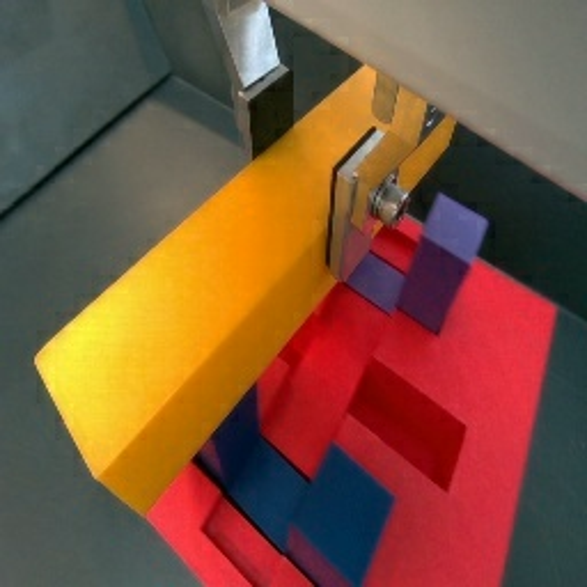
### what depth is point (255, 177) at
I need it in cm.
That's 13.1 cm.

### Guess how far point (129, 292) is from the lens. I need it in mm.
The depth is 107 mm.

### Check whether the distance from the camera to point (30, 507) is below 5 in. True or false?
False

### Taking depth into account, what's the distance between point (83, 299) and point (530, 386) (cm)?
It's about 34.0 cm.

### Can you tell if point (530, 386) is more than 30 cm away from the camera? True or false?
False

